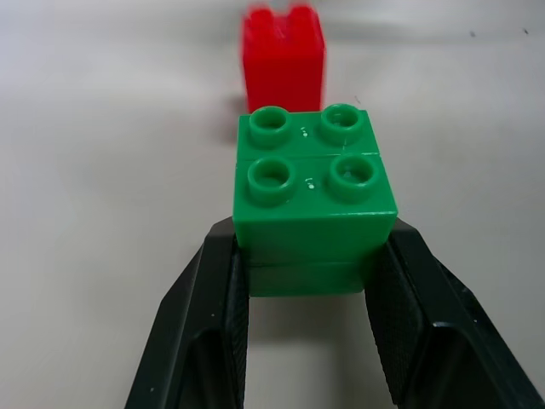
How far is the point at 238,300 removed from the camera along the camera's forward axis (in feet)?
0.224

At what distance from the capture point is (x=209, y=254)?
72 mm

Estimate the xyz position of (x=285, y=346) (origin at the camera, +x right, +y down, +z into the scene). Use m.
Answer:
(0.003, 0.037, 0.087)

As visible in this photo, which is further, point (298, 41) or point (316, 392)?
point (298, 41)

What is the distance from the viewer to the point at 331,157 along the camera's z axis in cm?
8.1

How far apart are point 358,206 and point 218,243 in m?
0.032

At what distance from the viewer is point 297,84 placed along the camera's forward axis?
0.133 m

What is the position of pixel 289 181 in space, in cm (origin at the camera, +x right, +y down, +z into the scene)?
(0.4, -0.5, 7.1)

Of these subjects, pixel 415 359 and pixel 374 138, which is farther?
pixel 374 138

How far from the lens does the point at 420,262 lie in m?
0.067

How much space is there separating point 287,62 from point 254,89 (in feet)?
0.061

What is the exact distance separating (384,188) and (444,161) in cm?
7.8

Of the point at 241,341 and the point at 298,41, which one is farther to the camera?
the point at 298,41

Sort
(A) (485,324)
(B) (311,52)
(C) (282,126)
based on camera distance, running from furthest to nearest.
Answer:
(B) (311,52) > (C) (282,126) > (A) (485,324)

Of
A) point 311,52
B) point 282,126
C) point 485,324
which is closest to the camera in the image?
point 485,324

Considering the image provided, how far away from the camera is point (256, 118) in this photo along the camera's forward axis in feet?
0.290

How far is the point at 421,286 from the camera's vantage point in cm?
6.2

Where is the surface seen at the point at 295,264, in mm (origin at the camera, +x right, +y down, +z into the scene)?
(6, 14, 80)

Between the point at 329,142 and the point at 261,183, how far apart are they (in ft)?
0.070

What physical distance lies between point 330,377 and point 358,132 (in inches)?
2.47

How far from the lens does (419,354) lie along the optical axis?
2.39 inches

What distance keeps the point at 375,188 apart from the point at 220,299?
1.55 inches

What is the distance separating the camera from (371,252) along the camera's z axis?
0.076 meters
